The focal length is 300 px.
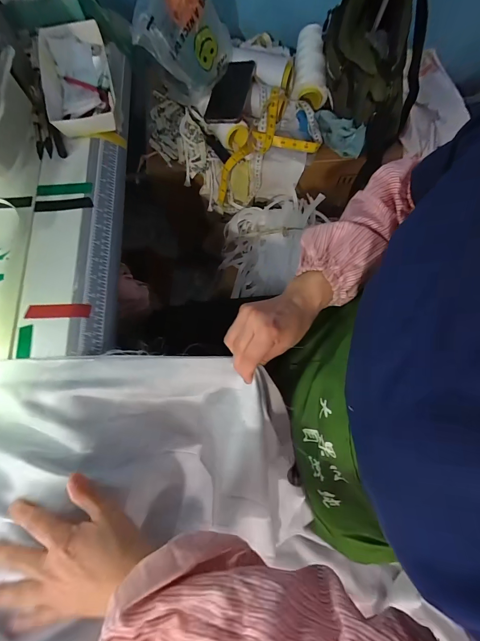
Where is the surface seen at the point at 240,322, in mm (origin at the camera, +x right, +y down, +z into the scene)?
(1, 1, 348)

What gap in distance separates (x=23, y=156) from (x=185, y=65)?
1.099ft

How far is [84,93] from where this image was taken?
452 mm

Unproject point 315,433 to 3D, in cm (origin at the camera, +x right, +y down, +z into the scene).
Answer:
(9.2, 13.7, 36.8)

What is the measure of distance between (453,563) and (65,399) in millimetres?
364

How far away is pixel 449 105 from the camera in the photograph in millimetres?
632

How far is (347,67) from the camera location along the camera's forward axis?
53.3cm

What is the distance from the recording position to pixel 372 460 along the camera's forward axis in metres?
0.237

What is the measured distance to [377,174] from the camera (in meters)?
0.358

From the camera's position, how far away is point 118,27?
1.709 ft

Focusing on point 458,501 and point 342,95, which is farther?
point 342,95

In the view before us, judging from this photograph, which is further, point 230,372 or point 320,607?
point 230,372

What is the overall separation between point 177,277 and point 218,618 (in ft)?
3.280

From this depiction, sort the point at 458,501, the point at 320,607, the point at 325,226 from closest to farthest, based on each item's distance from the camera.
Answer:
the point at 458,501
the point at 320,607
the point at 325,226

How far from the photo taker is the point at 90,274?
38.6 cm

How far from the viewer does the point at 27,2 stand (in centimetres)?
45.2

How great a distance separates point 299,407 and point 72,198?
41.9 centimetres

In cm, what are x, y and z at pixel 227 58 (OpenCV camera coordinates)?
(-2.7, -55.1, 60.7)

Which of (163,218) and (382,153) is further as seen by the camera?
(163,218)

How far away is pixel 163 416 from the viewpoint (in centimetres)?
40.0

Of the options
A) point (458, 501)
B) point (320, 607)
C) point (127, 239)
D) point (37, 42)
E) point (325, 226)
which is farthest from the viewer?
point (127, 239)

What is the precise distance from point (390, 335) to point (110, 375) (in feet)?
0.990

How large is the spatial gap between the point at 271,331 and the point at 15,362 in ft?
0.988
